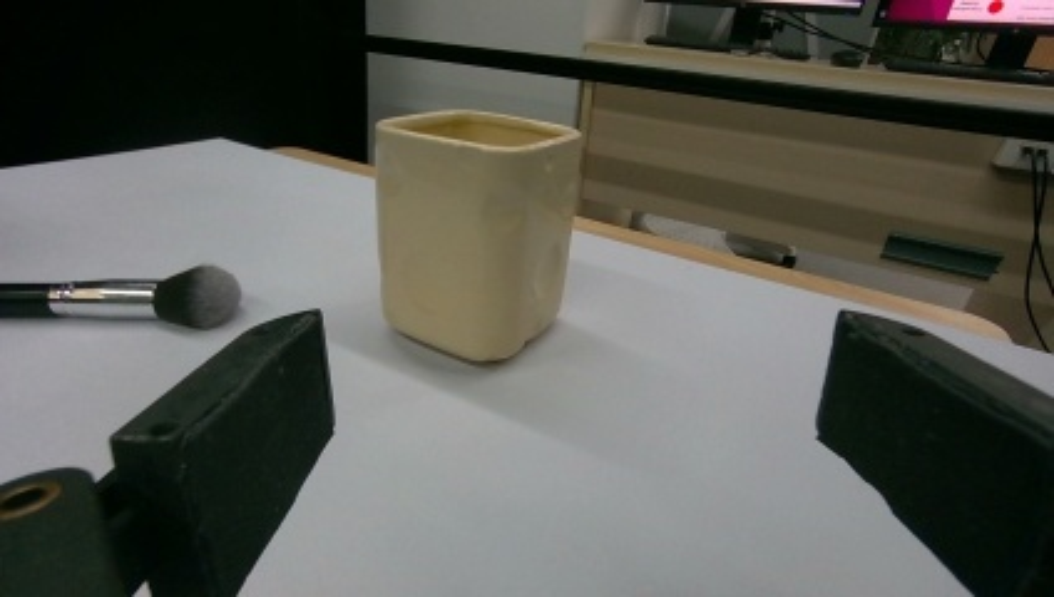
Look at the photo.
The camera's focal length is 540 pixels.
* **which farther the silver ferrule vs the cup:** silver ferrule
* **width (the cup) (centimetres):** 9.5
* **the brush handle at <28, 292> / the silver ferrule at <118, 299> distance (centimetres):** 4.2
* **depth at the brush handle at <28, 292> (centimetres):** 27.3
